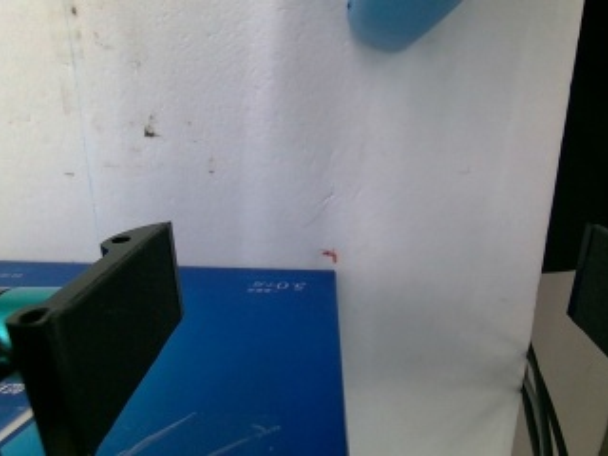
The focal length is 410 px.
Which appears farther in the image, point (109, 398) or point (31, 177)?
point (31, 177)

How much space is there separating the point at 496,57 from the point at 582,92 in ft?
0.478

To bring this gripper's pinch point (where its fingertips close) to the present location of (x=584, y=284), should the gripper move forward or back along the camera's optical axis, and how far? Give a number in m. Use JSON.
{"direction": "back", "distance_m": 0.022}

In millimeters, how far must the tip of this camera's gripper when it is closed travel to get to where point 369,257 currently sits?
164

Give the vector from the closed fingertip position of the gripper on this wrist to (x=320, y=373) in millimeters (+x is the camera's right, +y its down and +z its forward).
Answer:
(-12, 52, 58)

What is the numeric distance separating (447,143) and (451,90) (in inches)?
1.25

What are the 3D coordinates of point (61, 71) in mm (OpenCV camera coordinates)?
(-141, -92, 253)

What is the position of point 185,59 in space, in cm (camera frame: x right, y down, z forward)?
(-6.9, -9.9, 24.8)

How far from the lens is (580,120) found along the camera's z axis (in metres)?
0.324

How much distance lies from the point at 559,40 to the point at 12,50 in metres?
0.321

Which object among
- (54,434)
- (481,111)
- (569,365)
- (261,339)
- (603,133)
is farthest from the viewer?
(569,365)

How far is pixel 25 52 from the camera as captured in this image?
25.2 centimetres

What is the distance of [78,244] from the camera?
28.1 cm

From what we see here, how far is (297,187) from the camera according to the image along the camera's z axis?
0.264m

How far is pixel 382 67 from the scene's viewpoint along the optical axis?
24.2 centimetres

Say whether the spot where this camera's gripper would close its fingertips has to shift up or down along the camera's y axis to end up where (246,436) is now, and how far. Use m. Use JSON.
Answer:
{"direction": "down", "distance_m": 0.061}

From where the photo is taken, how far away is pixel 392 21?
0.180 m

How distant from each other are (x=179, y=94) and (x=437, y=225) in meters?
0.180

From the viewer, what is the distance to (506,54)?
0.777 feet

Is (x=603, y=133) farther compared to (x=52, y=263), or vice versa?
(x=603, y=133)

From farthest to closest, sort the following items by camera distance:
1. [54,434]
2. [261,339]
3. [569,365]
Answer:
[569,365] → [261,339] → [54,434]

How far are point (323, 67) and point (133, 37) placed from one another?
0.364 feet

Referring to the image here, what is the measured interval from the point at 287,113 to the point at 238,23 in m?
0.057

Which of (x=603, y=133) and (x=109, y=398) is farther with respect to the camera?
(x=603, y=133)

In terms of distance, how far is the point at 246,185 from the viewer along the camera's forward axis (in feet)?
0.869

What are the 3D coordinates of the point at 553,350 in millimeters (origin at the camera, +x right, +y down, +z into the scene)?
(622, 306, 972)

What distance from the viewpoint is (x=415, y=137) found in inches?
9.92
